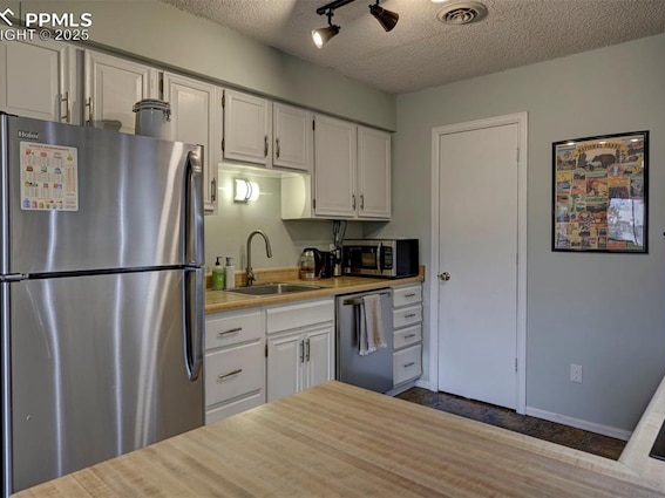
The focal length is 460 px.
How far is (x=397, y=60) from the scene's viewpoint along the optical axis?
3.10m

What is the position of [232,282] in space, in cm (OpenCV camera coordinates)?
(-64, 22, 292)

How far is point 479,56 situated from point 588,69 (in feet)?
2.24

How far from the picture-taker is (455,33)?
8.78ft

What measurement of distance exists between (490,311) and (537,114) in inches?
56.0

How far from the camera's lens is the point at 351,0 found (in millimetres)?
2195

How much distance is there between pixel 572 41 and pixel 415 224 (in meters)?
1.64

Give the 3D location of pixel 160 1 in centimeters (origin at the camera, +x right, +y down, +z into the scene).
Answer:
(-86, -124, 227)

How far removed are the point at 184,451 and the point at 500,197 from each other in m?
3.04

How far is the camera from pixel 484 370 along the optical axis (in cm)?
345

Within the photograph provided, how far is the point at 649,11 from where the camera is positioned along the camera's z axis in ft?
7.96

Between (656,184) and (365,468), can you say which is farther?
(656,184)

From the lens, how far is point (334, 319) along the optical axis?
2951 mm

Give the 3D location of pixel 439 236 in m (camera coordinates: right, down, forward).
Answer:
(0.85, -0.10, 3.68)

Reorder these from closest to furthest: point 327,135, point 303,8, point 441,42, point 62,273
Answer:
point 62,273 < point 303,8 < point 441,42 < point 327,135

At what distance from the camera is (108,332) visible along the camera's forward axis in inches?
66.3

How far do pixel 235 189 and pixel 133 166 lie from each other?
1345mm

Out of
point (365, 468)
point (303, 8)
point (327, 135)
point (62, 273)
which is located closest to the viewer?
point (365, 468)

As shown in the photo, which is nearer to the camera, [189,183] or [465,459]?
[465,459]

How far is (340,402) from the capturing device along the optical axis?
102 cm

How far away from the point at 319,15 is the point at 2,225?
182 centimetres

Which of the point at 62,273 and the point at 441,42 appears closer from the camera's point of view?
the point at 62,273

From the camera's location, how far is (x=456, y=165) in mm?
3569
